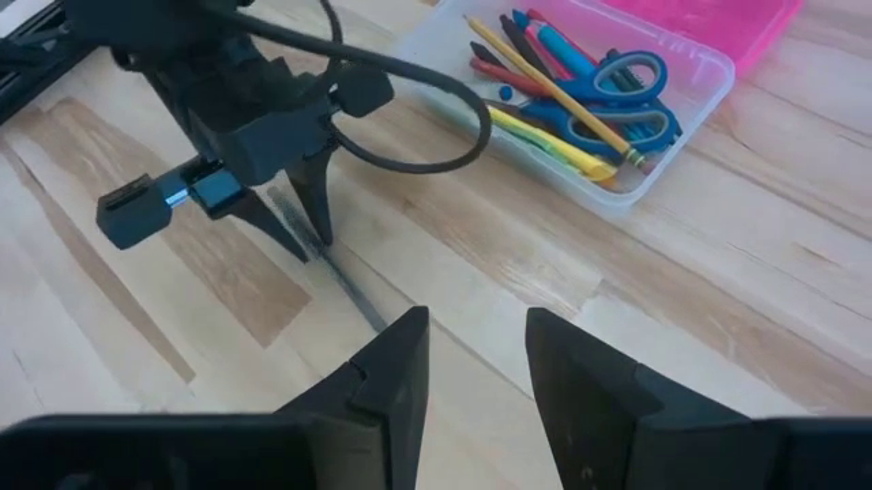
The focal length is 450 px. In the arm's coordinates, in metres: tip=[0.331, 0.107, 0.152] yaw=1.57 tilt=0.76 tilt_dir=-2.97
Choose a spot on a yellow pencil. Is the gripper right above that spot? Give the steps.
Yellow pencil: at (597, 127)
Where the gripper would land: (501, 385)
Offset right in the picture ≈ 0.072 m
Offset up in the picture ≈ 0.158 m
Picture right, in the arm's axes = (cos(yaw), sin(yaw)) = (cos(1.57), sin(1.57)) = (0.001, 1.000)
Picture up, in the arm's axes = (-sin(yaw), cos(yaw)) = (-1.000, 0.001)
Move = offset right × picture right + offset up × picture up = 0.072 × (0.001, 1.000) + 0.158 × (-1.000, 0.001) = (-0.158, 0.072) m
Target = tip + move = (0.331, 0.107) + (-0.158, 0.072) = (0.173, 0.179) m
Distance to move = √((-0.158)² + 0.072²) = 0.174 m
Lined up (within 0.02 m)? 0.174 ≥ 0.02, so no
